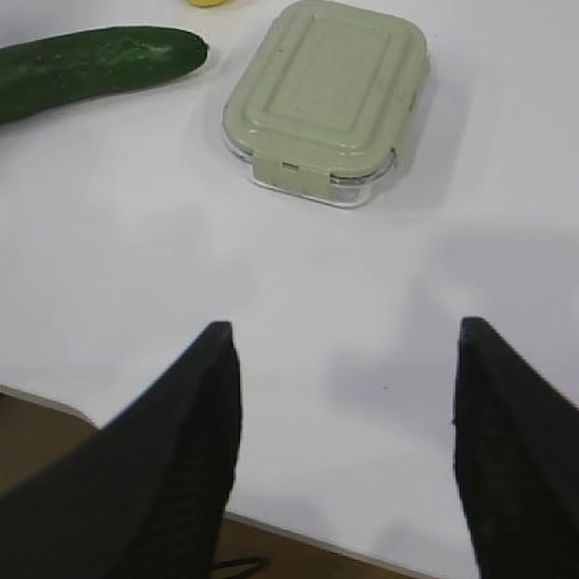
Q: how far do I still have to push forward to be even with the cucumber
(A) 0.606 m
(B) 0.336 m
A: B
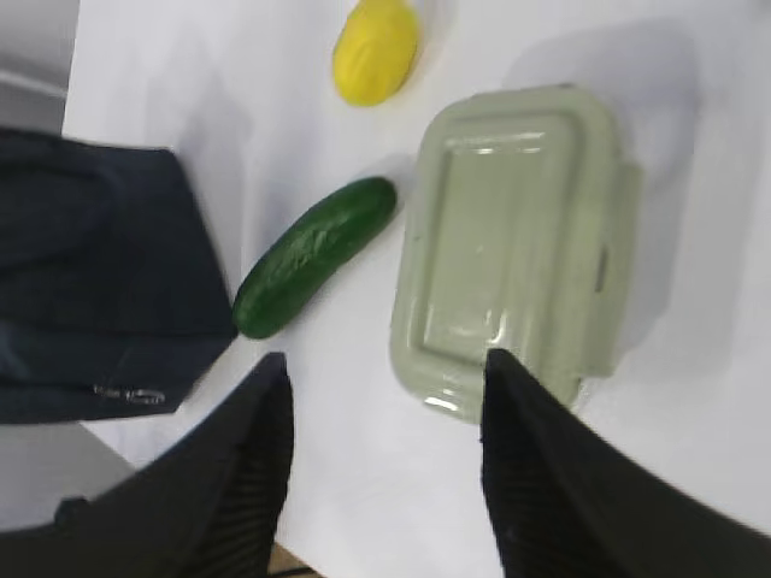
Q: how far do I still have to push forward to be even with the lunch box at pixel (x=513, y=254)
(A) 0.262 m
(B) 0.120 m
(C) 0.055 m
A: B
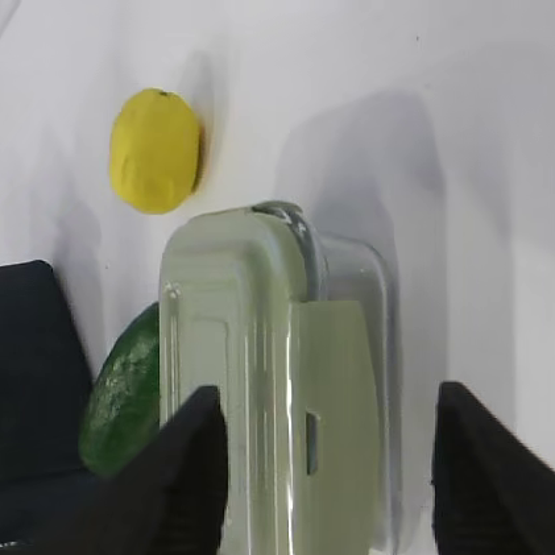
Q: how far do I still have to push forward to be even with the lemon at pixel (x=154, y=148)
(A) 0.396 m
(B) 0.136 m
(C) 0.232 m
(D) 0.080 m
A: C
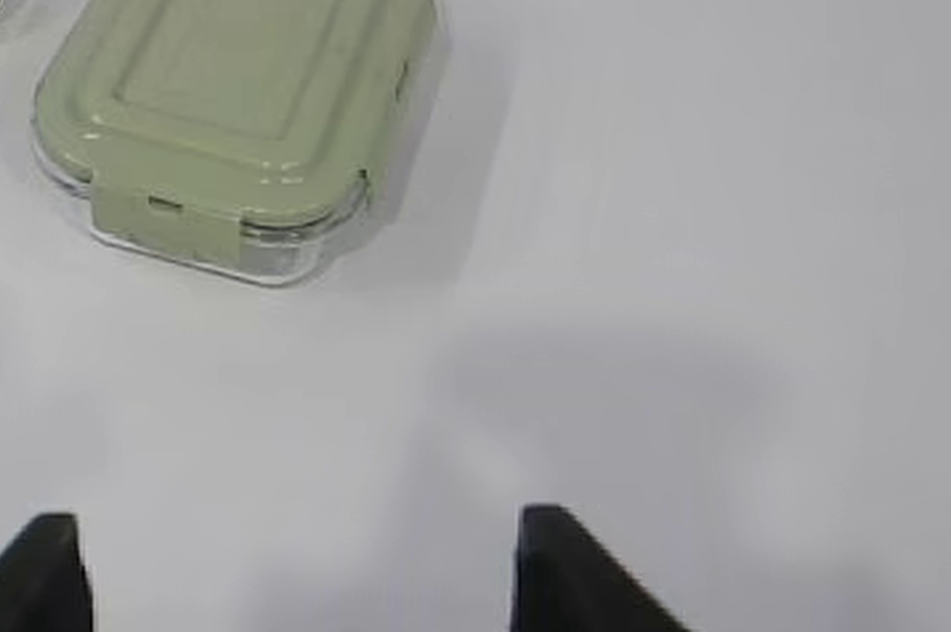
Q: how far do I still have to push forward to be even with the lunch box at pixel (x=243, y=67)
(A) 0.288 m
(B) 0.181 m
A: A
